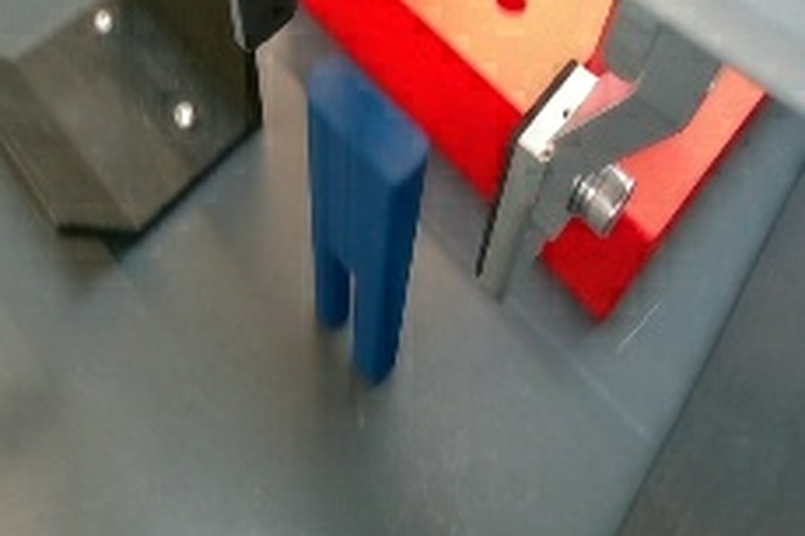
Query: How long is the blue block at pixel (369, 162), measured along its longest visible side? In inches, please.
Result: 3.8 inches
Query: the dark bracket at pixel (127, 106) vs the blue block at pixel (369, 162), which is further away
Result: the dark bracket
